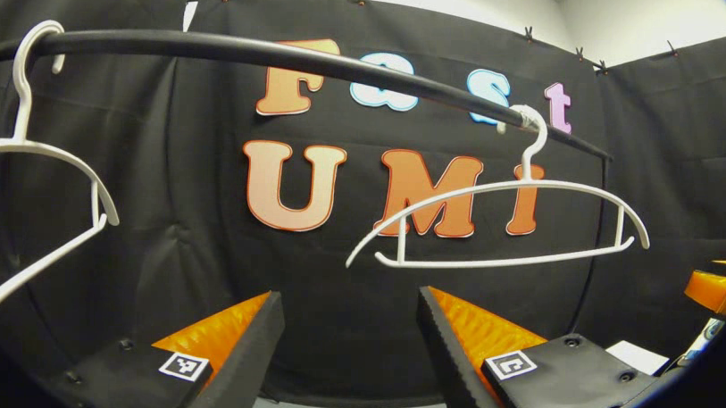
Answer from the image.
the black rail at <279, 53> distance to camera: 14.9 centimetres
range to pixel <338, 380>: 107.6 centimetres
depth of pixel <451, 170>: 97.8 centimetres
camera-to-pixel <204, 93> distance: 89.0 centimetres
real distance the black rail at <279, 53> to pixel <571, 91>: 154.1 centimetres
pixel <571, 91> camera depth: 106.6 centimetres
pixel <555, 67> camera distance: 106.0 centimetres
